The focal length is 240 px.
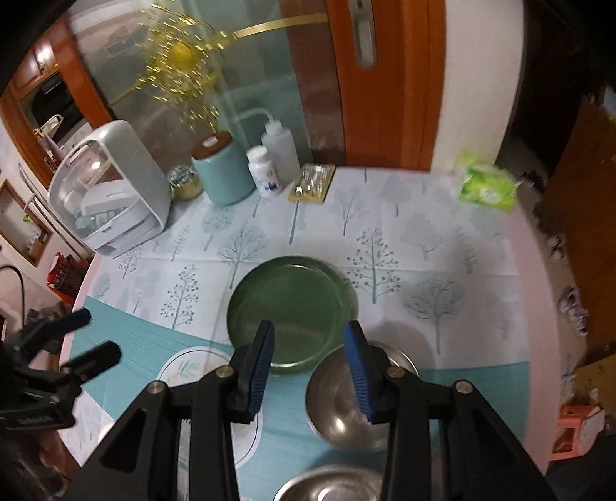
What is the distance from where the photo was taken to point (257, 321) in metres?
0.334

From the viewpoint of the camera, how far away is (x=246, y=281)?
0.354 meters

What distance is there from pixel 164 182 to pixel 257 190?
0.239 metres

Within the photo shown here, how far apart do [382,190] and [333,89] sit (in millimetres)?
231

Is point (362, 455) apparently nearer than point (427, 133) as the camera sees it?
Yes

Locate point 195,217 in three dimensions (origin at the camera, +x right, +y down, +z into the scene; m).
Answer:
(-0.258, -0.108, 0.484)

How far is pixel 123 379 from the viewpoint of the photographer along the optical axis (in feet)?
1.012

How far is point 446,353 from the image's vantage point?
0.876 ft

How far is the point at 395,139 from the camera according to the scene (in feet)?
1.359

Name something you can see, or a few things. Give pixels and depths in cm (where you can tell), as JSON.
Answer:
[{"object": "steel bowl", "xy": [343, 405], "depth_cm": 22.3}, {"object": "round table", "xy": [516, 247]}, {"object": "green plate", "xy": [287, 314], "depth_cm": 33.4}]

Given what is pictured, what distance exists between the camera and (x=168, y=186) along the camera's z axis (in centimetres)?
48.4

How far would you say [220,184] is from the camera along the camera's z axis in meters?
0.433

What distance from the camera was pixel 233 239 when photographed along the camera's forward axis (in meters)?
0.429

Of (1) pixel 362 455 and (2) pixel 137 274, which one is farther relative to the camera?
(2) pixel 137 274

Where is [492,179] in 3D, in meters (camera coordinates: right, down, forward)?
(0.371, -0.175, 0.344)

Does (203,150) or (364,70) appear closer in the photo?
(364,70)

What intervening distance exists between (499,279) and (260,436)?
438 millimetres

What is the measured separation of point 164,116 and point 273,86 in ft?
1.050
